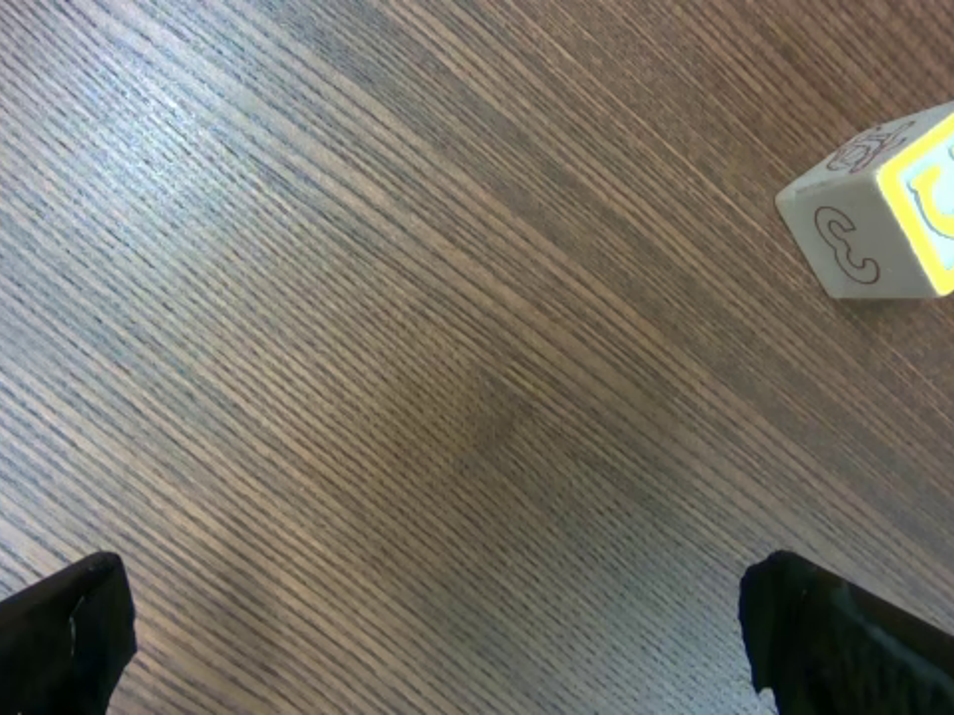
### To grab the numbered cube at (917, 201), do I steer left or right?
right

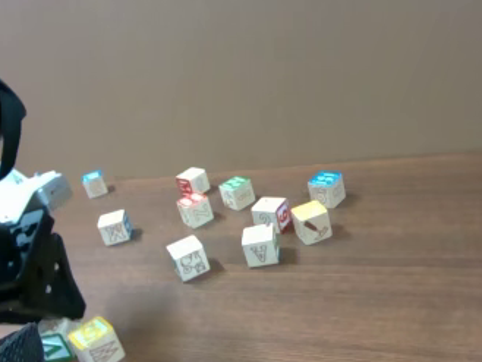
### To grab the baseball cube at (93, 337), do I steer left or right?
left

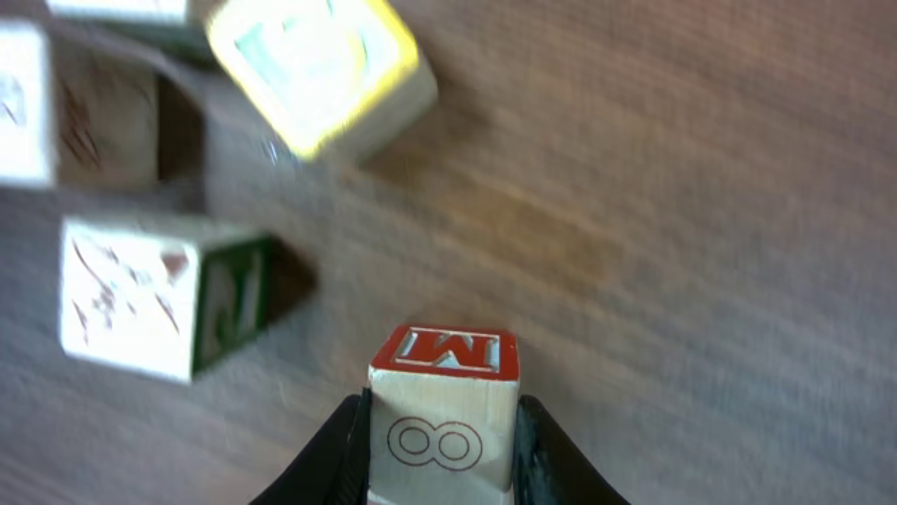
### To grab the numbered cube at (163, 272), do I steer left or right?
left

